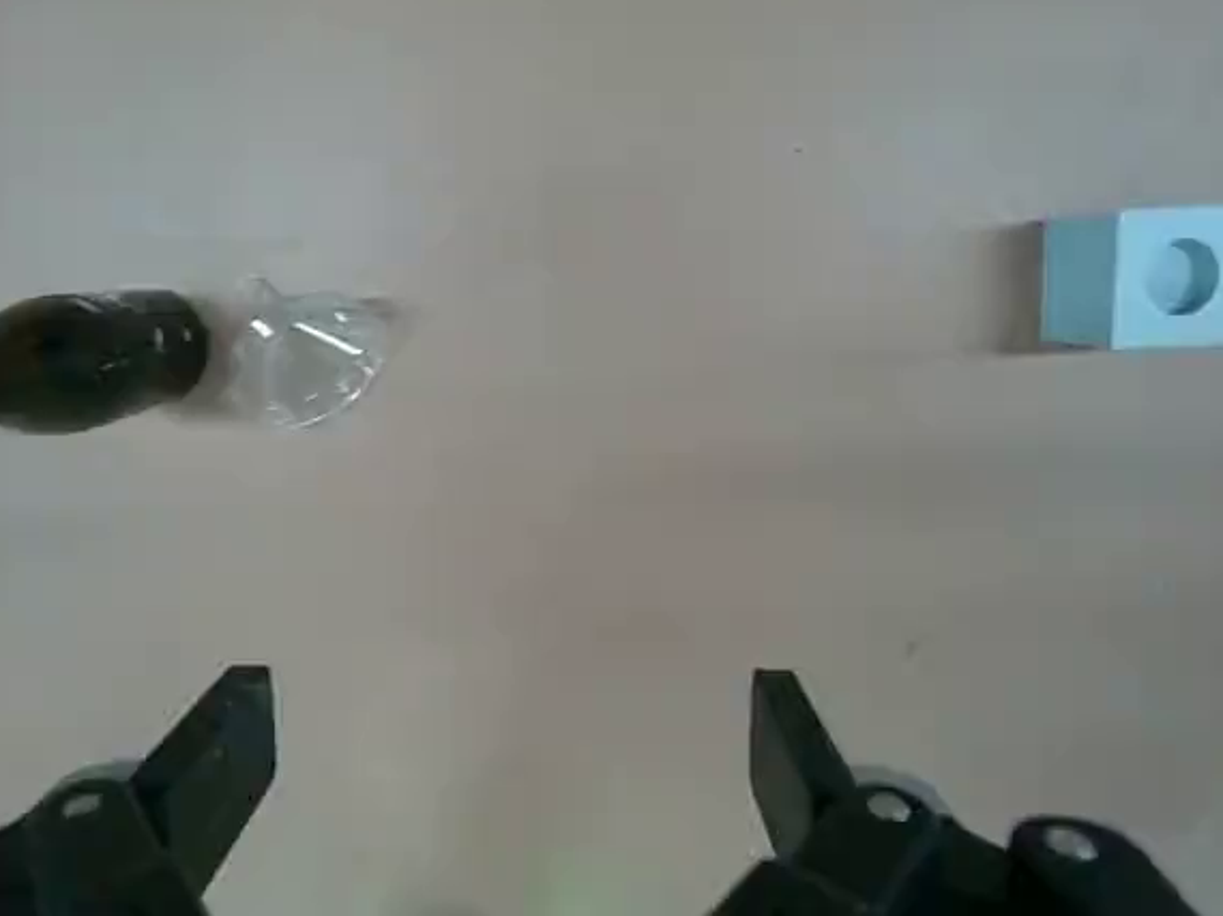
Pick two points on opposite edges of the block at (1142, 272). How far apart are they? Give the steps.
True size ≈ 8.7 cm
Endpoints: (1142, 211), (1142, 346)
Size in the image = 346 - 211 = 135 px
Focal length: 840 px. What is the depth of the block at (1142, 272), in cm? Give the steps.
Depth = focal length × true size / size in the image = 840 × 8.7 / 135 = 54.1 cm
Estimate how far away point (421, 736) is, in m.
0.674
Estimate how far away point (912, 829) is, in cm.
9.2
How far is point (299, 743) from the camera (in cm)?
67.5
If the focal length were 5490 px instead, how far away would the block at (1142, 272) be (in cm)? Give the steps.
Depth = focal length × true size / size in the image = 5490 × 8.7 / 135 = 353.8 cm
